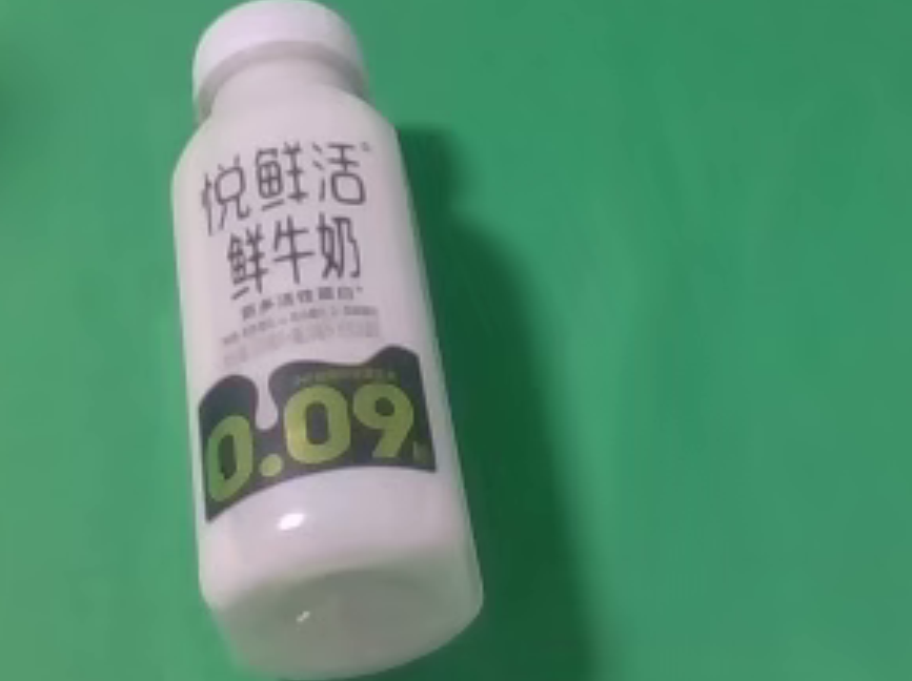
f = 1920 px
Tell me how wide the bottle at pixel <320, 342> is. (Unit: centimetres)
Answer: About 5.0 cm across.
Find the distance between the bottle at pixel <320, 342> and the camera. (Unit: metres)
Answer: Approximately 0.371 m.
